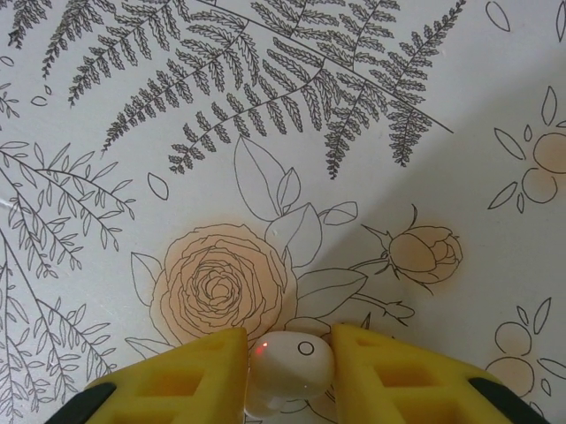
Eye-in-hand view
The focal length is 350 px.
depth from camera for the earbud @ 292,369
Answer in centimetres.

Around 8.4 centimetres.

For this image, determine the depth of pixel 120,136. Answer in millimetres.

The depth is 102 millimetres.

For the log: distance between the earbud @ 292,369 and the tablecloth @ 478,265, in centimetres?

They're about 5.7 centimetres apart.

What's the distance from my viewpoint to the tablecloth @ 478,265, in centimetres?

Around 9.3 centimetres.

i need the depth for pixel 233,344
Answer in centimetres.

Somewhere near 7.9 centimetres.

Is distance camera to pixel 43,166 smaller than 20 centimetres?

yes

